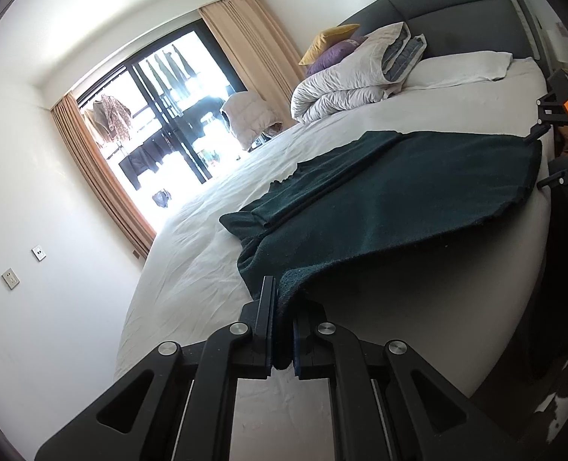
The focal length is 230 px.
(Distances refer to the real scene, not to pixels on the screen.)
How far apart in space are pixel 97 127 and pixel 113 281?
224.7 centimetres

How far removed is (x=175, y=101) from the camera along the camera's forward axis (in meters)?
2.63

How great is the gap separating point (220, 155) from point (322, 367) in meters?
3.62

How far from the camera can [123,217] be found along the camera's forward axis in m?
2.12

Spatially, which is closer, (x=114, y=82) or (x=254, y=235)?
(x=254, y=235)

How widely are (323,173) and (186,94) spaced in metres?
3.20

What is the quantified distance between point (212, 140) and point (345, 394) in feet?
11.87

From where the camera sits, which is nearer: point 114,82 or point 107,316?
point 107,316

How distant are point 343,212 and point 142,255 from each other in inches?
103.76

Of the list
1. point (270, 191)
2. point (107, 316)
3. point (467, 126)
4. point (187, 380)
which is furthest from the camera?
point (107, 316)

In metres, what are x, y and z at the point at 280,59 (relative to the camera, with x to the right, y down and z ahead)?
(-0.033, -2.172, 2.329)

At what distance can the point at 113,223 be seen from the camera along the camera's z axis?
2.03m

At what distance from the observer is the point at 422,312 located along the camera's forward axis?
168mm

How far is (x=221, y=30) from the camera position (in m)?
1.93

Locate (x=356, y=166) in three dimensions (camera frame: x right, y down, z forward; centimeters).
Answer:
(14.7, -12.8, 43.7)

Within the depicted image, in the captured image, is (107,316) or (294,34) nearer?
(107,316)

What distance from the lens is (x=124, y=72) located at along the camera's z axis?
75.88 inches

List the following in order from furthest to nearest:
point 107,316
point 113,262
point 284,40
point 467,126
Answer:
point 284,40 > point 113,262 > point 107,316 > point 467,126

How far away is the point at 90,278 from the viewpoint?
4.008 feet

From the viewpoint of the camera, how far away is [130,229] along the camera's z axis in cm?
219.4

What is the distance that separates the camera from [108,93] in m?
2.08

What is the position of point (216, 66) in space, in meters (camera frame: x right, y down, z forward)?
(-0.888, -2.160, 2.360)

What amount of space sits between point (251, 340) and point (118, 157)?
3772mm
